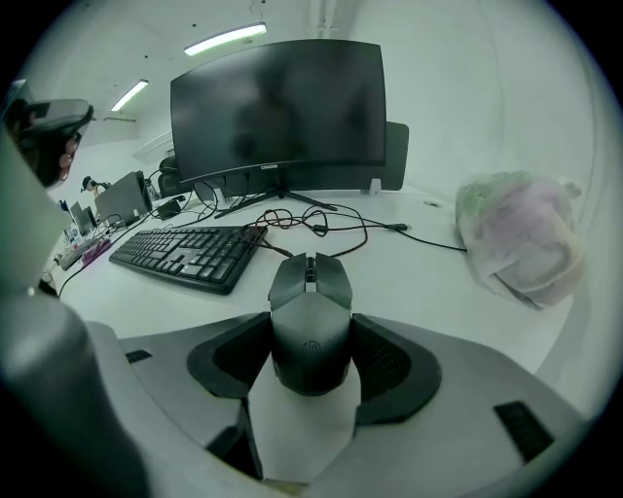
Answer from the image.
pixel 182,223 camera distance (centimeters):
37.5
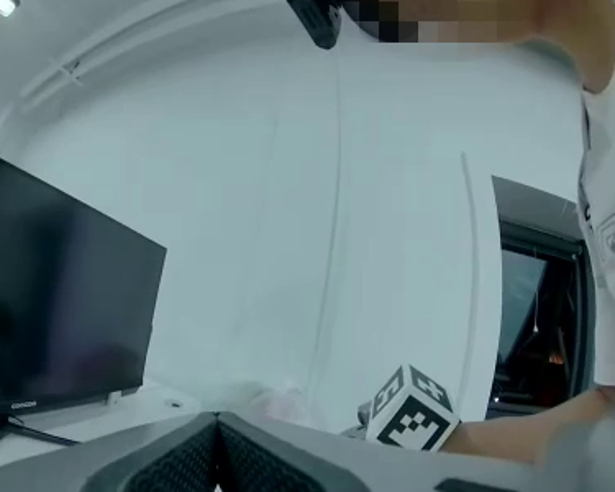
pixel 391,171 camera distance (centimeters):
102.8
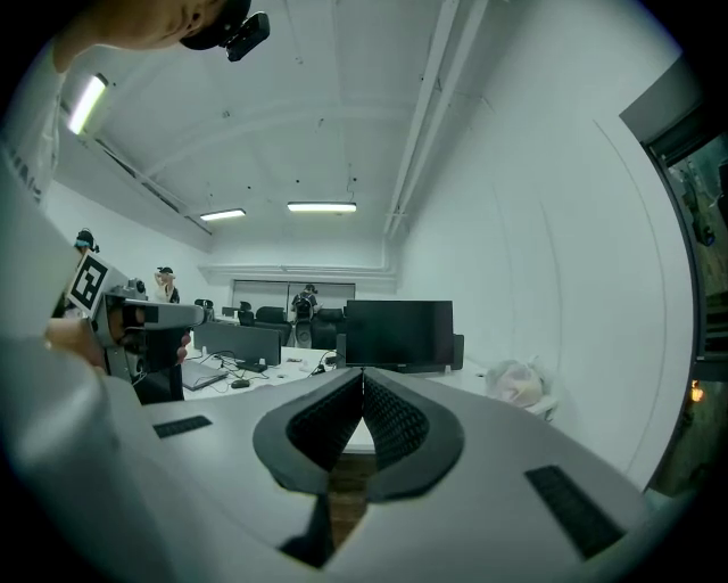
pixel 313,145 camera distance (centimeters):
206.0
